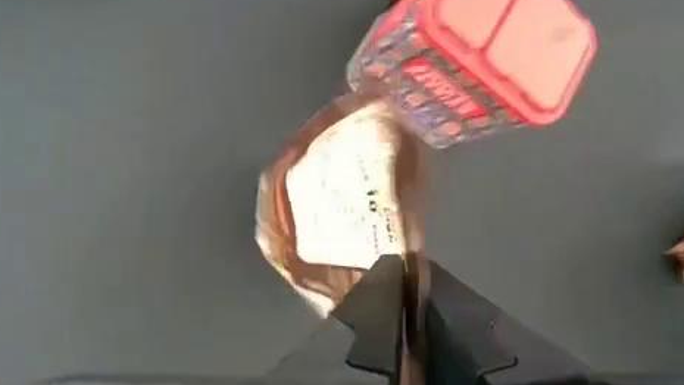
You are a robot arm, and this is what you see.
Prompt: Calculate the distance from the surface at (208, 115) to the surface at (102, 200).
Response: Around 5.6 centimetres

Prompt: What's the camera's distance to the surface at (343, 203)?
Response: Around 11.9 centimetres

Prompt: Where along the depth axis is the surface at (47, 287), counting from the camera?
Response: Around 19.1 centimetres

Prompt: i need the depth for the surface at (191, 368)
Response: Around 20.6 centimetres

Prompt: how far away is the surface at (208, 115) from the camera in this shot
Response: Around 21.3 centimetres

Prompt: If I'm looking through this camera, how far away is the surface at (103, 6)?
Response: Around 20.1 centimetres

Prompt: Please compute the straight-line distance between the surface at (47, 287) and the surface at (103, 6).
Response: Around 11.7 centimetres

Prompt: Report the depth value at the surface at (102, 200).
Response: Around 19.8 centimetres

